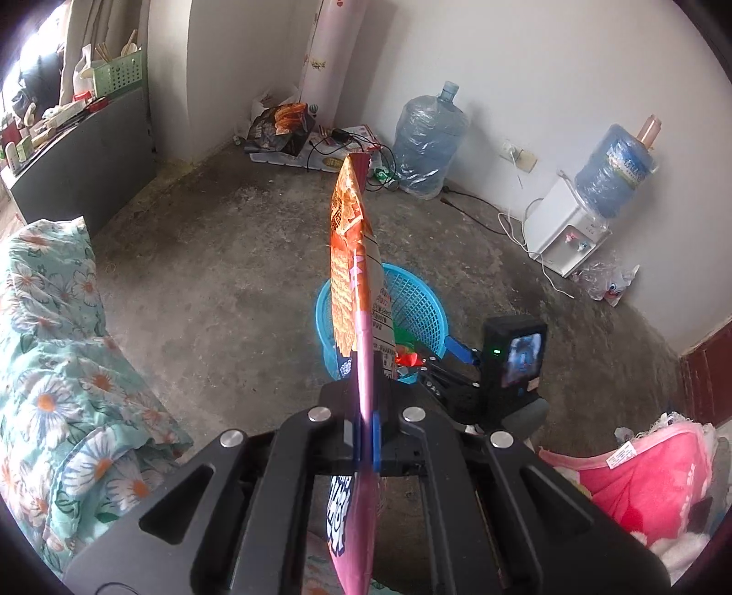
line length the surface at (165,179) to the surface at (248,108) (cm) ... 49.5
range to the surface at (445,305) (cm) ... 84.6
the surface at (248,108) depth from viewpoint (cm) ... 99.9
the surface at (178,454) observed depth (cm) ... 20.2
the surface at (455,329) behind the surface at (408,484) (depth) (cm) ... 26.7
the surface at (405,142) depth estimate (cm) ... 99.0
